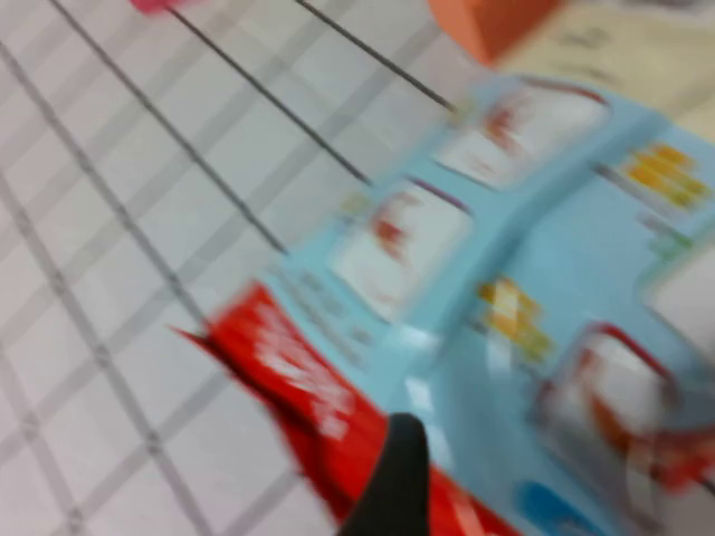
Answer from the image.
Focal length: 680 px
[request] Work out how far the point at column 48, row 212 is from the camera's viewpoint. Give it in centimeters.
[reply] 32.8cm
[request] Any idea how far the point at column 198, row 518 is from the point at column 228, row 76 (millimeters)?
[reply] 193mm
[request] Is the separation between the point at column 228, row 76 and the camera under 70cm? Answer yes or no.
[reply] yes
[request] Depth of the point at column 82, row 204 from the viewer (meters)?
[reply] 0.321m
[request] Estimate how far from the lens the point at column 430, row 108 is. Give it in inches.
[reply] 10.3in
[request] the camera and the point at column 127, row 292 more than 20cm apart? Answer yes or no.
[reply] yes
